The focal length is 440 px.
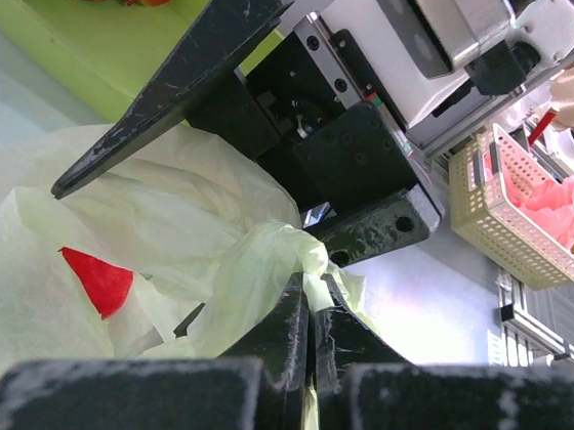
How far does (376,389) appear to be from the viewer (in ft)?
0.104

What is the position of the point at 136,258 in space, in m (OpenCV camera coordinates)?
(-0.067, 0.020, 0.201)

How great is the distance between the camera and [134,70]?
0.556 metres

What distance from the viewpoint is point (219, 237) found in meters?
0.193

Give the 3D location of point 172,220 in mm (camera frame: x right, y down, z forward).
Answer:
(-49, 3, 197)

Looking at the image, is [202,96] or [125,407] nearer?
[125,407]

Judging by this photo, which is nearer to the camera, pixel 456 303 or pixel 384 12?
pixel 384 12

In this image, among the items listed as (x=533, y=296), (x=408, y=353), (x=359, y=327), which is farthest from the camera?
(x=533, y=296)

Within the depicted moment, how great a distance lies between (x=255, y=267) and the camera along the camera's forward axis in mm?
157

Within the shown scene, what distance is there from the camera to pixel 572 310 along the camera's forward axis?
2656 millimetres

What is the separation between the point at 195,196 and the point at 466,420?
0.183 metres

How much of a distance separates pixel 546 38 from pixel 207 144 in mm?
142

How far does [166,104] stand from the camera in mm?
174

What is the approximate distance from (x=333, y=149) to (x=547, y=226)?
73.4cm

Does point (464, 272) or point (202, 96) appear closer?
point (202, 96)

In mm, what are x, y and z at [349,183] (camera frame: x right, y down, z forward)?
(28, -14, 196)

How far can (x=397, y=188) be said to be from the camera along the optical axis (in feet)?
0.602

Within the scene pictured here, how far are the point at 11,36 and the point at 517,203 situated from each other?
828 millimetres

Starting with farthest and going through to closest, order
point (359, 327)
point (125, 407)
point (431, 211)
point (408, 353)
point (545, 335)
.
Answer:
point (545, 335) → point (408, 353) → point (431, 211) → point (359, 327) → point (125, 407)

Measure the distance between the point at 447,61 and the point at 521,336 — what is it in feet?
2.508

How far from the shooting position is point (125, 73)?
1.792 ft

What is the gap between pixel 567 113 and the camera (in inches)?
44.59

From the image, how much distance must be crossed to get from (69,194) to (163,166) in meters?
0.040
